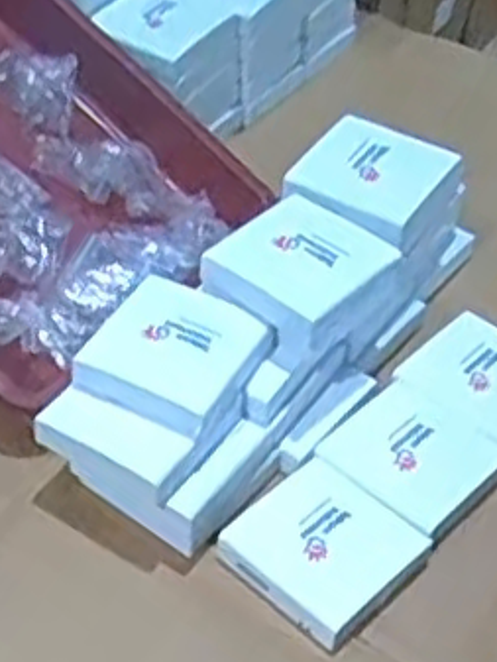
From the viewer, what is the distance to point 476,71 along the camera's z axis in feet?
3.31

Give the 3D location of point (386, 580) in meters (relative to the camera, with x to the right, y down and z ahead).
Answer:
(0.074, 0.135, 0.594)

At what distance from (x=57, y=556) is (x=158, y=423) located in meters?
0.10

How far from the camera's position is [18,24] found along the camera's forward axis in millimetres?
805

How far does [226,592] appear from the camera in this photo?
0.60m

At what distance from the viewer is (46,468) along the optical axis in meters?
0.63

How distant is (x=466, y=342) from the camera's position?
71.8cm

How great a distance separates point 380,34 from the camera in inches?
39.65

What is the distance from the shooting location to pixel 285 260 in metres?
0.63

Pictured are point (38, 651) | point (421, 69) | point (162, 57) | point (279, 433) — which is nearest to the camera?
point (38, 651)

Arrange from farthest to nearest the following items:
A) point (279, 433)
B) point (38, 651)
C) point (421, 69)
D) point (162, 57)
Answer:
1. point (421, 69)
2. point (162, 57)
3. point (279, 433)
4. point (38, 651)

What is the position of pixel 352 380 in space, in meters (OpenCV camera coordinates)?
(0.064, 0.031, 0.687)

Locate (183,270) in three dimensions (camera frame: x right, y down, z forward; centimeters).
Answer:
(-4.4, -4.1, 74.3)

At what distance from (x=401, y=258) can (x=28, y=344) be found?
24.3 cm

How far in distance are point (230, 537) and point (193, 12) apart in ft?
1.38

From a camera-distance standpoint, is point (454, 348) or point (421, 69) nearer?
point (454, 348)

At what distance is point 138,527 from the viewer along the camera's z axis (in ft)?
2.03

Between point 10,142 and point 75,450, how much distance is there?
0.27 meters

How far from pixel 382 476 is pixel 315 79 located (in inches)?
21.03

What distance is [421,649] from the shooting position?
58.4 centimetres

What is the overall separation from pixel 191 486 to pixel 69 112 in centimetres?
33.7

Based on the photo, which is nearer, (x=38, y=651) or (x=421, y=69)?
(x=38, y=651)

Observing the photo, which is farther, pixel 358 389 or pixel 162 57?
pixel 162 57
